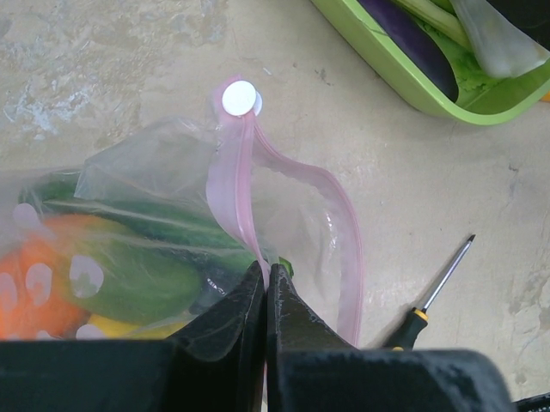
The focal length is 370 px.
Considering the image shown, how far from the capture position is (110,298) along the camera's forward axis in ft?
0.864

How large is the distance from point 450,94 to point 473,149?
8.2 cm

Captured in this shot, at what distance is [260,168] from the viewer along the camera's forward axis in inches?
13.71

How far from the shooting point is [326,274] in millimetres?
359

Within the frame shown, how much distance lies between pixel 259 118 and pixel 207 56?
0.237 feet

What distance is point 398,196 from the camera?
1.206 feet

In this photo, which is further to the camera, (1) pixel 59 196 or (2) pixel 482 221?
(2) pixel 482 221

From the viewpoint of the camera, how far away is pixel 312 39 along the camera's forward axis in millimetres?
351

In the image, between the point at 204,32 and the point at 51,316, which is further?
the point at 204,32

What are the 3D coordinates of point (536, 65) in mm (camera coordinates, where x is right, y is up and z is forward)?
(220, 118, 301)

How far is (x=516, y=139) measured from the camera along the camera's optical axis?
1.262ft

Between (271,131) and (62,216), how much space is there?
189 millimetres

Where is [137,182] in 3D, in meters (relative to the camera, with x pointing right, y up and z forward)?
(-0.113, 0.019, 0.309)

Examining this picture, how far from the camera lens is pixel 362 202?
363 millimetres

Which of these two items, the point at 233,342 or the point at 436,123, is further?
the point at 436,123

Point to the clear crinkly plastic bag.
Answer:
(133, 172)

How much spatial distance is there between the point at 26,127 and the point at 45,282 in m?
0.138

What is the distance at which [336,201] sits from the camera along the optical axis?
0.356 metres
